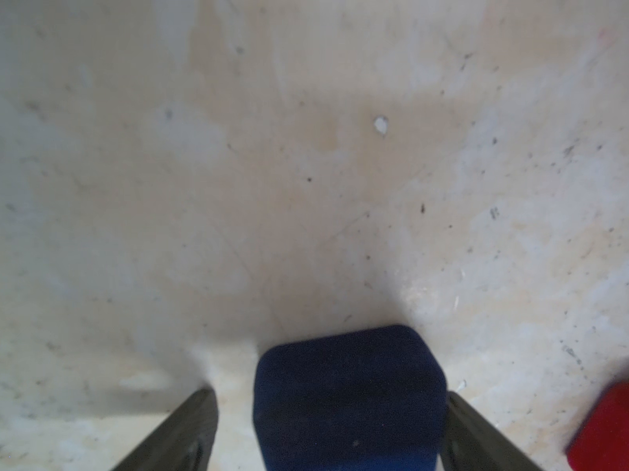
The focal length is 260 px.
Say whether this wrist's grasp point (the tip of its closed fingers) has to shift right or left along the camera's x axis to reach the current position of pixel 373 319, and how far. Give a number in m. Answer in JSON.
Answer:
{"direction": "right", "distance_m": 0.019}

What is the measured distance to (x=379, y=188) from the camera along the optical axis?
0.07 metres

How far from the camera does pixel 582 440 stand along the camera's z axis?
128 millimetres

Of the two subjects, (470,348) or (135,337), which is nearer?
(135,337)

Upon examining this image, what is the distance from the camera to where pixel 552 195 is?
0.263 feet

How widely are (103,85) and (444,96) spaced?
7.7cm

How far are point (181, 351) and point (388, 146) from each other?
83mm

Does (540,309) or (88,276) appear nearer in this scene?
(88,276)

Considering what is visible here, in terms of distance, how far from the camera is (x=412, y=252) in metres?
0.08

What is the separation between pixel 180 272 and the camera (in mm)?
72

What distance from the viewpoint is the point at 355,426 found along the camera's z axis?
0.07m

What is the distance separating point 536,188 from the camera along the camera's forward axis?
0.08 metres

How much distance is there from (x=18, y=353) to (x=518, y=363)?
17.1 cm

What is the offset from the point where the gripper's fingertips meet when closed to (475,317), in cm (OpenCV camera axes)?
(5.7, -2.8, 0.0)

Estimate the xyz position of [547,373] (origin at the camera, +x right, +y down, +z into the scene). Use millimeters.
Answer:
(100, 55, 109)

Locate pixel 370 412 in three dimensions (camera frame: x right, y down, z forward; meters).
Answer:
(0.015, 0.046, 0.070)

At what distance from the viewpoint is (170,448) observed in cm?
6.9

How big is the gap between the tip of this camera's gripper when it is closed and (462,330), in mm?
58

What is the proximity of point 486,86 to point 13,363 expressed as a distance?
14.7cm

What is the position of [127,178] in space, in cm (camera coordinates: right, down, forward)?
(-4.4, -1.2, 6.3)

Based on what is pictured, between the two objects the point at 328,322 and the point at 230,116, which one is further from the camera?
the point at 328,322

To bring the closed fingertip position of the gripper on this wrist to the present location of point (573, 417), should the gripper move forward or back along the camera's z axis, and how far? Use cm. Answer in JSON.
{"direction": "forward", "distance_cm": 3.1}

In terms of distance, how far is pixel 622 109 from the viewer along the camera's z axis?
0.243ft

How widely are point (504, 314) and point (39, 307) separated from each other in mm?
145

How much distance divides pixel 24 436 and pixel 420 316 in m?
0.14
